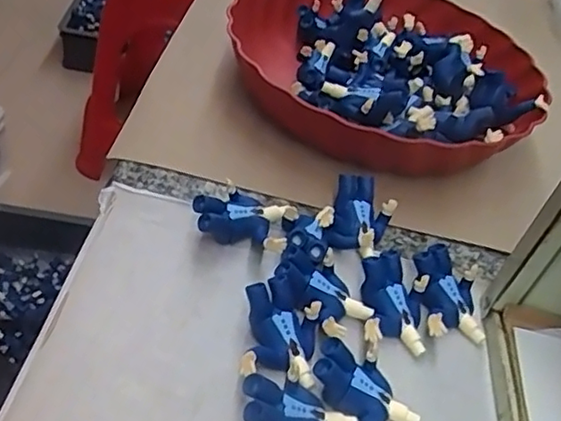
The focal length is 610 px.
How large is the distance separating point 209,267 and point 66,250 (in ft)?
3.045

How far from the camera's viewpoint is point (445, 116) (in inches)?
17.49

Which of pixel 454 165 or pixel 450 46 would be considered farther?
pixel 450 46

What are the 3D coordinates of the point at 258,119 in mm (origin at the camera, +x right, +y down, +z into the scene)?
(-17, -67, 456)

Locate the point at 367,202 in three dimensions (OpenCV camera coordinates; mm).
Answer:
(53, -5, 385)

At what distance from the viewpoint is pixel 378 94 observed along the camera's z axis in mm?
422

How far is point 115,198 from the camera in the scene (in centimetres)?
36.8

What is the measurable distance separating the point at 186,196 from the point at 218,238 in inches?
1.69

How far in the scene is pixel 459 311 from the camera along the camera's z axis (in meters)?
0.351

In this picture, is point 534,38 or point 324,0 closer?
point 324,0

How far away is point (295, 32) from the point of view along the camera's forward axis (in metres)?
0.544

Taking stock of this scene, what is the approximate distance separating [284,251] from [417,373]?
0.311 ft

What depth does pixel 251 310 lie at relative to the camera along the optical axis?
0.311 metres

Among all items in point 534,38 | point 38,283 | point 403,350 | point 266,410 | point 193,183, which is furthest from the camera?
point 38,283

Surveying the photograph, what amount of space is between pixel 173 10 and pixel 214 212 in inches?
36.02

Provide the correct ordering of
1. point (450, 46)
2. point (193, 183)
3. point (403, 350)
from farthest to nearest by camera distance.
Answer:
point (450, 46), point (193, 183), point (403, 350)

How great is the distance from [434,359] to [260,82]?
21.0 cm

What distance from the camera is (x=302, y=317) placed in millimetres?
316

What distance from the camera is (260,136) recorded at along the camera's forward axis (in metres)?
0.453

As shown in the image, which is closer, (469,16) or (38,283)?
(469,16)

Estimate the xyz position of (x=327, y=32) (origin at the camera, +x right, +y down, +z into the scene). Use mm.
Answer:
(39, -148, 515)

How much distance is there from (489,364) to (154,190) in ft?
0.711

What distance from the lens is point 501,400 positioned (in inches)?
12.46
